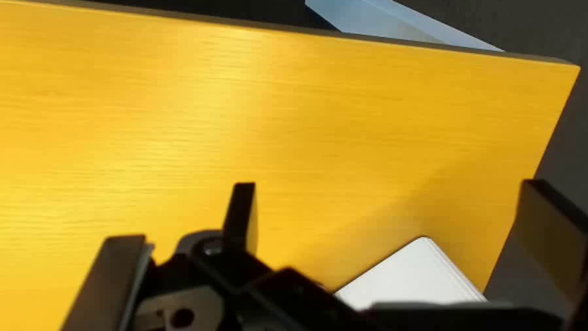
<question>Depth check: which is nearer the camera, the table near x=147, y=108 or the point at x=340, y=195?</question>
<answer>table near x=147, y=108</answer>
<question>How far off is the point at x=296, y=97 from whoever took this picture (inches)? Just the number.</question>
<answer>17.1</answer>
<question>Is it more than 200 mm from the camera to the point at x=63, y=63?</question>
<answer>Yes</answer>
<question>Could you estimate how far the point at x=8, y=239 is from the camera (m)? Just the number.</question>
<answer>0.440</answer>
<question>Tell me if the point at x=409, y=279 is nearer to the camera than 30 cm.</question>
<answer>No</answer>
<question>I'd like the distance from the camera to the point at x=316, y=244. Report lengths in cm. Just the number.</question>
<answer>52.9</answer>
